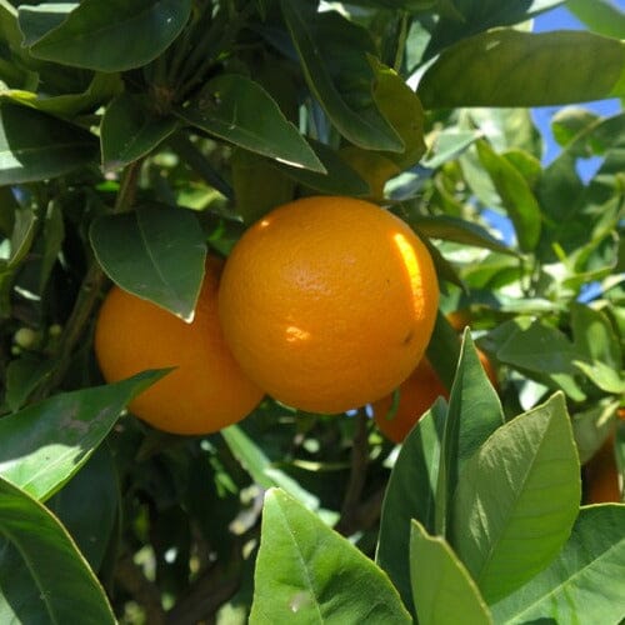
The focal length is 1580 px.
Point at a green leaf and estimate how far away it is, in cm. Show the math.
Location: (411, 496)
Opposite edges: (404, 601), (439, 399)
Apparent size = √((439 - 404)² + (601 - 399)²) = 205 px
True size ≈ 7.1 cm
Depth = focal length × true size / apparent size = 1580 × 7.1 / 205 = 54.7 cm
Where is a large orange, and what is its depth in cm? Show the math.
Location: (329, 303)
Opposite edges: (231, 348), (429, 255)
Apparent size = √((429 - 231)² + (348 - 255)²) = 219 px
True size ≈ 7.9 cm
Depth = focal length × true size / apparent size = 1580 × 7.9 / 219 = 57.0 cm
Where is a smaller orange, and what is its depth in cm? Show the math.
Location: (180, 349)
Opposite edges: (105, 298), (240, 419)
Apparent size = √((240 - 105)² + (419 - 298)²) = 181 px
True size ≈ 6.9 cm
Depth = focal length × true size / apparent size = 1580 × 6.9 / 181 = 60.2 cm
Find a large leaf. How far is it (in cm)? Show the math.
Location: (516, 499)
Opposite edges: (484, 596), (556, 394)
Apparent size = √((556 - 484)² + (596 - 394)²) = 214 px
True size ≈ 6.5 cm
Depth = focal length × true size / apparent size = 1580 × 6.5 / 214 = 48.0 cm
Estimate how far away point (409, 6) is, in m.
0.617
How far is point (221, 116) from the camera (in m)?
0.587
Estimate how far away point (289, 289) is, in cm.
56.5
